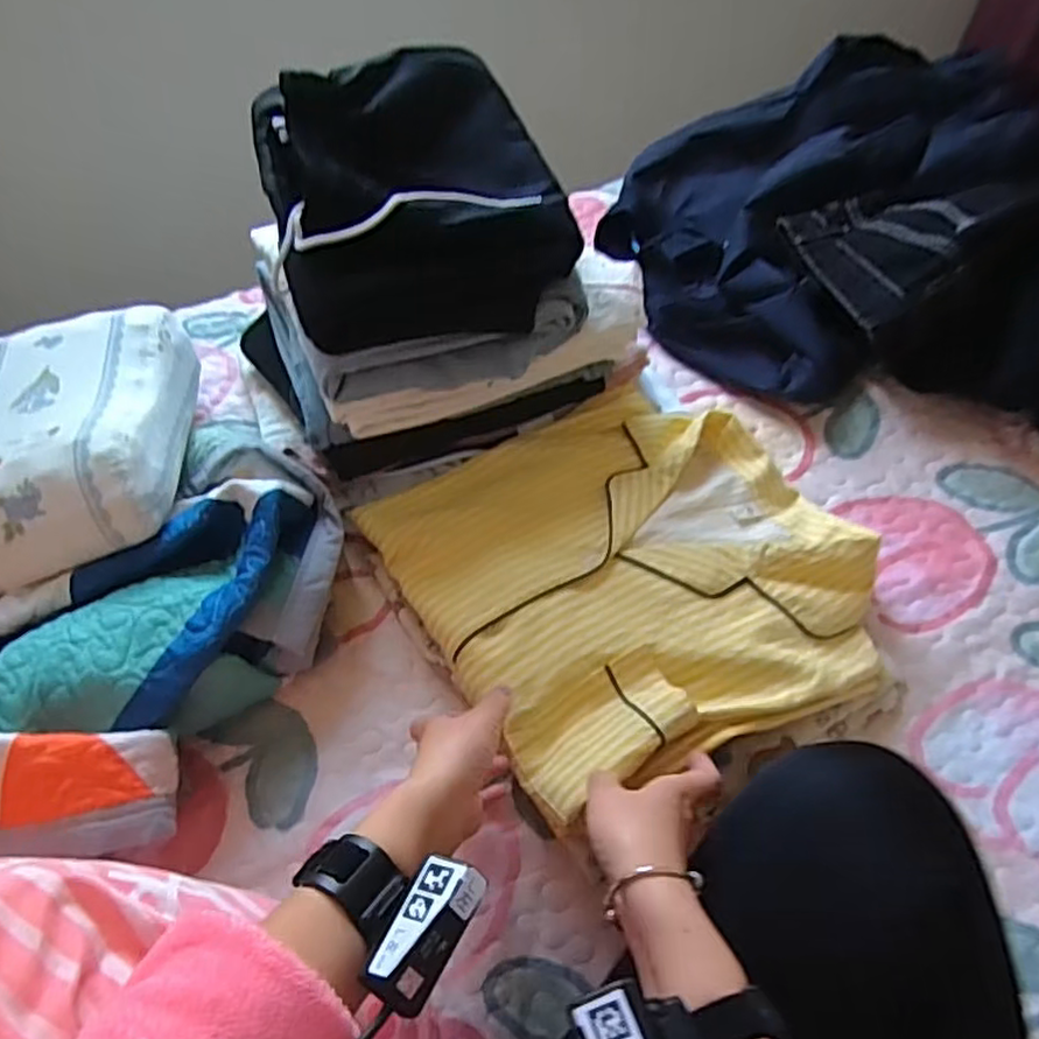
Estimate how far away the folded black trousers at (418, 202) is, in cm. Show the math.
Edge pixels: (283, 268), (571, 211)
True size ≈ 23.1 cm
Size in the image = √((571 − 283)² + (268 − 211)²) = 294 px
Focal length ≈ 760 px
Depth = focal length × true size / size in the image = 760 × 23.1 / 294 = 59.7 cm
